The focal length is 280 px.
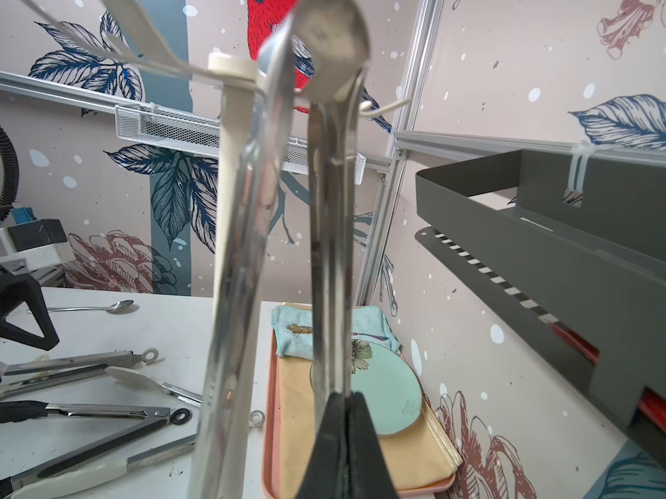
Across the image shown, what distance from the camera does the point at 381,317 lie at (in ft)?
2.25

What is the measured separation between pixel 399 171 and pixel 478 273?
51.6 centimetres

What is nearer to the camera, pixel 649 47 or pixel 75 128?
pixel 649 47

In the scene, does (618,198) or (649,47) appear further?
(649,47)

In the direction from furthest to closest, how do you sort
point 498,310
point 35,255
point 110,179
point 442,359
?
point 110,179 → point 442,359 → point 35,255 → point 498,310

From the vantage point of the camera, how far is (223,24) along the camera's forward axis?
1.831 feet

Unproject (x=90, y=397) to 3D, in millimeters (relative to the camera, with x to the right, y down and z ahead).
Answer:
(-348, 199, 419)

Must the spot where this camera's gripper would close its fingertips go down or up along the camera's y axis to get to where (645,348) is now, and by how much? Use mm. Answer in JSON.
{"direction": "up", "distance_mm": 19}

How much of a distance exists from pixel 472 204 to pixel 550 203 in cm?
14.2

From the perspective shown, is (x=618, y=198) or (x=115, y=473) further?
(x=115, y=473)

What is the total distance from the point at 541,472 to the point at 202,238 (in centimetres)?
72.0

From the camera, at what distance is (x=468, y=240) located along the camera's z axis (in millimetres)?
182

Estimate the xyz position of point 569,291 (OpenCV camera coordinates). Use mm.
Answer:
(100, 17, 115)

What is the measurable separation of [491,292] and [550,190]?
14.5 cm

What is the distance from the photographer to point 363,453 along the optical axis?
0.07 metres

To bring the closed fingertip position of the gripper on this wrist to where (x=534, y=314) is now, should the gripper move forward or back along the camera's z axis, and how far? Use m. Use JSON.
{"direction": "forward", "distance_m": 0.052}

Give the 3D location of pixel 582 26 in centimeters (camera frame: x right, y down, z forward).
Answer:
(27.1, -22.6, 29.1)

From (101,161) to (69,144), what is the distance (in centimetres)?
6.0

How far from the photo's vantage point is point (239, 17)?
0.56 metres

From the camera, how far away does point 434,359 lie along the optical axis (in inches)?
19.34

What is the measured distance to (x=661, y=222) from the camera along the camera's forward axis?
17.2 cm

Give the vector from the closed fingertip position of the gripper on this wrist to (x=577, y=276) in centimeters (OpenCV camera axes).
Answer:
(9.5, -3.9, 1.4)

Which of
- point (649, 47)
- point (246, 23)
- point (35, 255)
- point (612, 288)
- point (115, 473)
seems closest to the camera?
point (612, 288)

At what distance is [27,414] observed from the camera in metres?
0.37

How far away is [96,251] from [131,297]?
0.15 m

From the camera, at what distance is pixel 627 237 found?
193 millimetres

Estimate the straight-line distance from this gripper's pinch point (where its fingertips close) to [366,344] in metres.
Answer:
0.51
